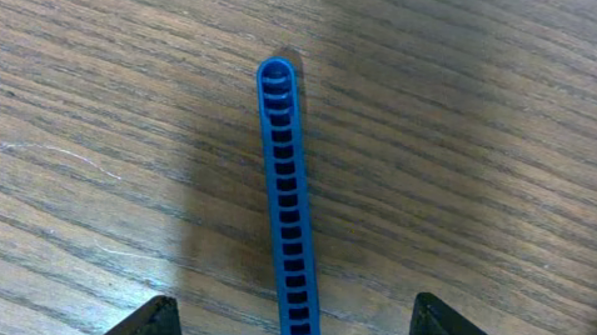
How far into the scene is the surface at (374, 86), counting from the camera?
Answer:
4.9 inches
How far do you reckon the surface at (178, 264) is from the surface at (456, 173)?
Answer:
3.4 inches
depth from camera for the surface at (469, 173)
Answer:
4.9 inches
farther from camera: the surface at (83, 285) than the surface at (427, 324)? Reply YES or NO.
Answer:
YES
Give me the direct distance from the surface at (374, 86) to the surface at (427, 324).
Answer:
2.7 inches
